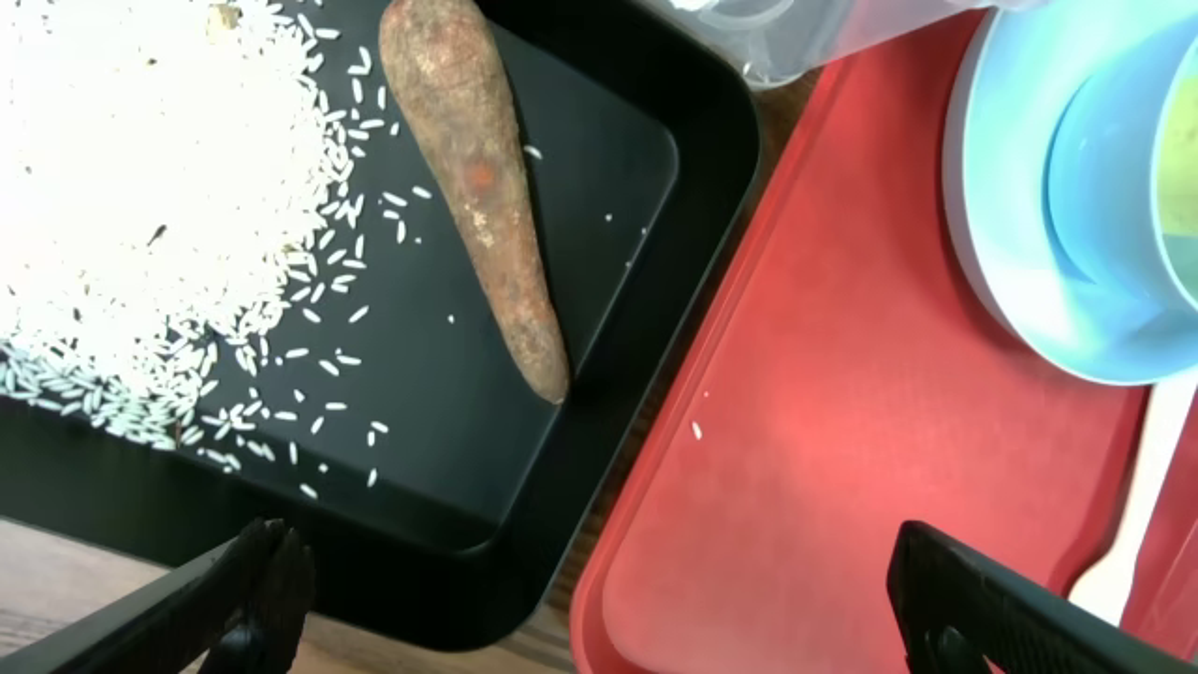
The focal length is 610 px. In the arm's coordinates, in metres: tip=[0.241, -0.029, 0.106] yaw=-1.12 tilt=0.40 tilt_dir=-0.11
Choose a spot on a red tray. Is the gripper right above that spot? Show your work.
Red tray: pixel (863, 414)
Going straight down, the gripper lands at: (520, 398)
Offset right in the image ≈ 0.136 m
Offset up in the image ≈ -0.013 m
Image right, in the arm's axes = (cos(yaw), sin(yaw)) = (cos(-1.12), sin(-1.12)) = (0.436, -0.900)
Image up, in the arm's axes = (-sin(yaw), cos(yaw)) = (0.900, 0.436)
Move = offset right * image right + offset up * image up = 0.136 * (0.436, -0.900) + (-0.013) * (0.900, 0.436) = (0.048, -0.128) m
Target = tip + move = (0.241, -0.029) + (0.048, -0.128) = (0.289, -0.157) m
Distance to move = sqrt(0.048^2 + (-0.128)^2) = 0.137 m
Lined up (within 0.02 m)? 0.137 >= 0.02, so no
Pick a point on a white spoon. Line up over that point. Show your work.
White spoon: pixel (1099, 592)
Going straight down, the gripper lands at: (520, 398)
Offset right in the image ≈ 0.260 m
Offset up in the image ≈ -0.099 m
Image right, in the arm's axes = (cos(yaw), sin(yaw)) = (cos(-1.12), sin(-1.12)) = (0.436, -0.900)
Image up, in the arm's axes = (-sin(yaw), cos(yaw)) = (0.900, 0.436)
Move = offset right * image right + offset up * image up = 0.260 * (0.436, -0.900) + (-0.099) * (0.900, 0.436) = (0.024, -0.277) m
Target = tip + move = (0.241, -0.029) + (0.024, -0.277) = (0.265, -0.306) m
Distance to move = sqrt(0.024^2 + (-0.277)^2) = 0.278 m
Lined up before moving (within 0.02 m)? 0.278 >= 0.02, so no
